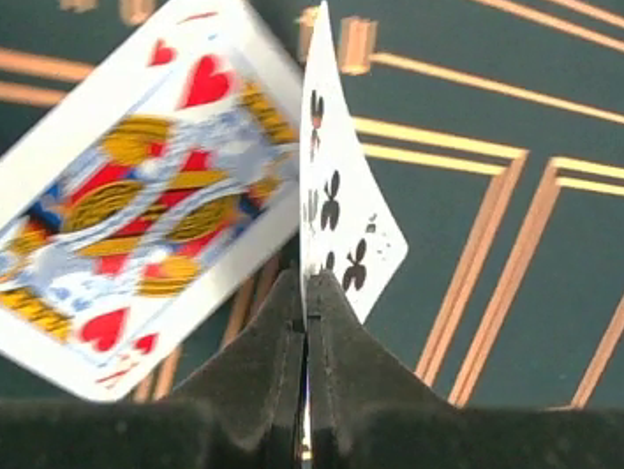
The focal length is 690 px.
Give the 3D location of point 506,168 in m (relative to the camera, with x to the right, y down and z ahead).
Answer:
(0.057, -0.019, 0.200)

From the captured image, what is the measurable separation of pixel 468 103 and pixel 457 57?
0.046ft

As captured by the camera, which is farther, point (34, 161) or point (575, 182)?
point (575, 182)

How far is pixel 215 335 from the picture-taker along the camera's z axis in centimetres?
17.8

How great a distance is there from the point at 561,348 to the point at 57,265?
0.19 meters

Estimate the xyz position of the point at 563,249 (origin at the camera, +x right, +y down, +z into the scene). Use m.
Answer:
(0.084, 0.005, 0.231)

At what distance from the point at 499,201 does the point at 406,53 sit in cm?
6.2

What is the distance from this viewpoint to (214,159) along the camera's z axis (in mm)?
154

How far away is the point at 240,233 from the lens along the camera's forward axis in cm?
16.7

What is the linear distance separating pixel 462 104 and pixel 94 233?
98 millimetres

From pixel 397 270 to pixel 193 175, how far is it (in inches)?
2.81

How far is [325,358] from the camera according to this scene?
9.7cm

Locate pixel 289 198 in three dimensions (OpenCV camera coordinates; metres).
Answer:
(-0.005, -0.009, 0.169)

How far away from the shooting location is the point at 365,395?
0.08m

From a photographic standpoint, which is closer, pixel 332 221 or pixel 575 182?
pixel 332 221

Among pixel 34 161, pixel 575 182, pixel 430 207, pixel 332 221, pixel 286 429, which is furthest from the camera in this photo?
pixel 575 182

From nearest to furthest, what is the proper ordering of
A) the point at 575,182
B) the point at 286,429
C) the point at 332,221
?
the point at 286,429
the point at 332,221
the point at 575,182

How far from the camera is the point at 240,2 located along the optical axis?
0.14 m

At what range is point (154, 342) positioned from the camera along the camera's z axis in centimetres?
17.0

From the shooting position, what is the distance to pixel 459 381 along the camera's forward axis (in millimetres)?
237

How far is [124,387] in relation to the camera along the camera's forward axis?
17.2 centimetres

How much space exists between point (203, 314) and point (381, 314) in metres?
0.06

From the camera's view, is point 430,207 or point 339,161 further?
point 430,207
